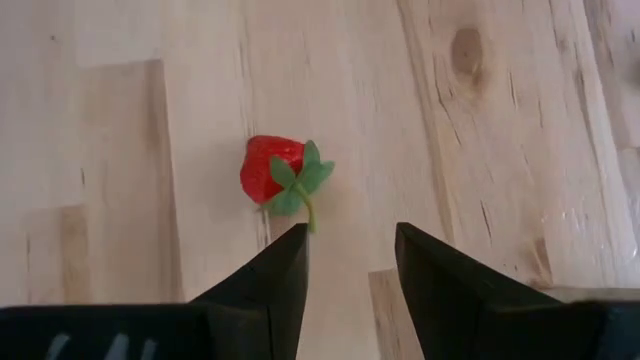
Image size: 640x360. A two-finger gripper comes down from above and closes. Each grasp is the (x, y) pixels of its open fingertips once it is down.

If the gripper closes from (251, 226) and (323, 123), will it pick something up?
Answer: Yes

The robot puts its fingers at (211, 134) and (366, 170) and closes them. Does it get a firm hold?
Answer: Yes

